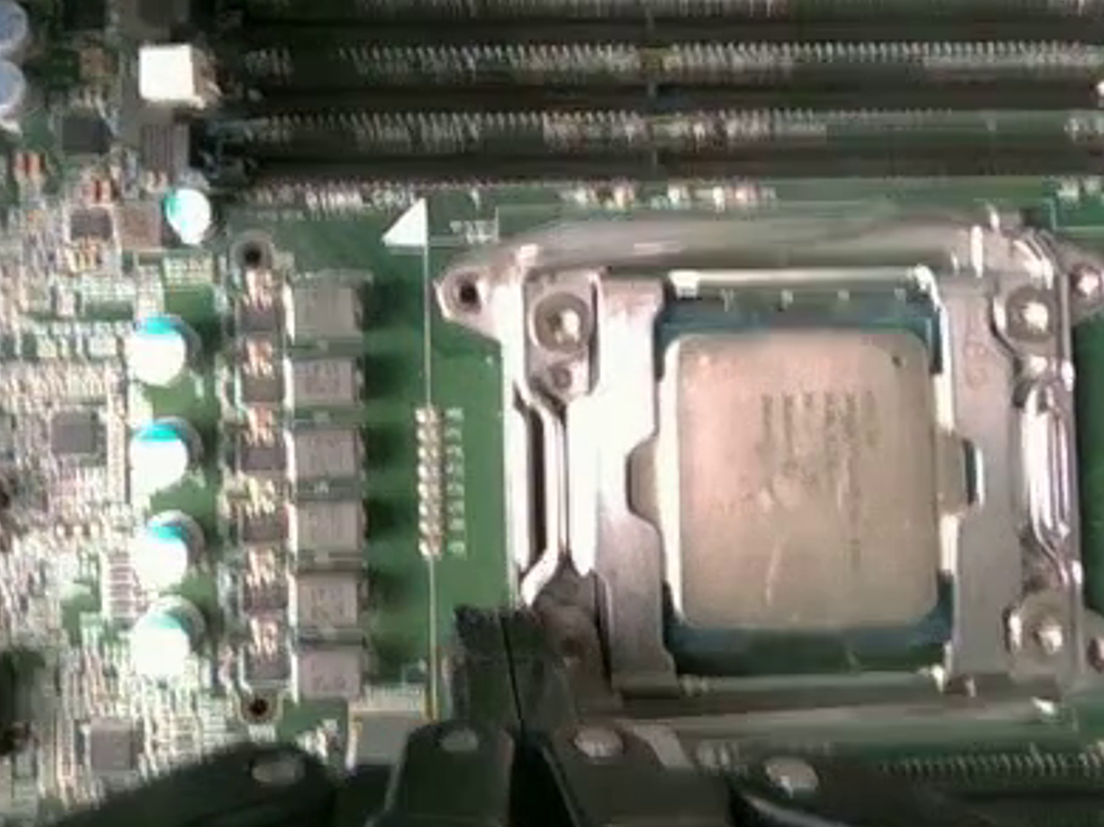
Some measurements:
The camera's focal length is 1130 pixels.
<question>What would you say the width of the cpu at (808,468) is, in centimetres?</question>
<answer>4.1 centimetres</answer>
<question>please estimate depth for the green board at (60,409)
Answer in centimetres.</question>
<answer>16.8 centimetres</answer>
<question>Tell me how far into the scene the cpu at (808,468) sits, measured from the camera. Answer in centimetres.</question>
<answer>16.3 centimetres</answer>
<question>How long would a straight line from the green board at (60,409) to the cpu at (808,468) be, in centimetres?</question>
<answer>11.1 centimetres</answer>
